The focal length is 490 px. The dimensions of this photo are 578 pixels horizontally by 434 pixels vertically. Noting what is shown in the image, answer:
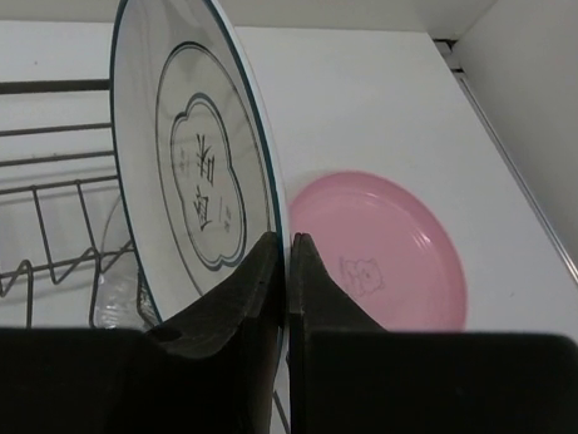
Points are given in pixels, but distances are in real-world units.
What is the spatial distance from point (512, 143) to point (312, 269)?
0.682 meters

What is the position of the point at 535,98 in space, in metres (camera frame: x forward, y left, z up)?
(0.660, -0.344, 0.164)

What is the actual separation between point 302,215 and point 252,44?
0.214 meters

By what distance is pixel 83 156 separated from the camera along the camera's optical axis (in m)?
0.400

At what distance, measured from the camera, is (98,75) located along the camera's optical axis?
441 millimetres

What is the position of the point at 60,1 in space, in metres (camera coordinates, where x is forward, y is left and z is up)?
(0.428, 0.203, 0.191)

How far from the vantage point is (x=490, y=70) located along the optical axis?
0.712m

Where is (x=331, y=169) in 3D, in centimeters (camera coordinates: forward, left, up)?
(50.5, -4.4, 4.9)

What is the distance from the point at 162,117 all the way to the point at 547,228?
1.836ft

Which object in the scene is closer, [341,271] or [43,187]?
[43,187]

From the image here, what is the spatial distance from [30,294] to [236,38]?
0.927 ft

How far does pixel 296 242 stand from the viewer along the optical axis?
13.5 cm

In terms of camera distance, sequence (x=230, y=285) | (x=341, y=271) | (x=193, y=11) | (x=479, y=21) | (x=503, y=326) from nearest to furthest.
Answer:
(x=230, y=285) < (x=193, y=11) < (x=341, y=271) < (x=503, y=326) < (x=479, y=21)

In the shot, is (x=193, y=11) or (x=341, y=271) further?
(x=341, y=271)

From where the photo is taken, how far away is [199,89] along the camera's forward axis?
18.8 cm

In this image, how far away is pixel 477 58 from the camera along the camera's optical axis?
28.61 inches

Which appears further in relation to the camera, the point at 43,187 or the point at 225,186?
the point at 43,187

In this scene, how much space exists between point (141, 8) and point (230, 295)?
15.1cm

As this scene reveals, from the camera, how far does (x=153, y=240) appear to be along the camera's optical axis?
265 millimetres

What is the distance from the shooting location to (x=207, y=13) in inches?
6.07

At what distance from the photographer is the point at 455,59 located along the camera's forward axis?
72.5 centimetres

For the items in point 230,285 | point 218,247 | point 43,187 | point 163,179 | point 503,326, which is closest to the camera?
point 230,285
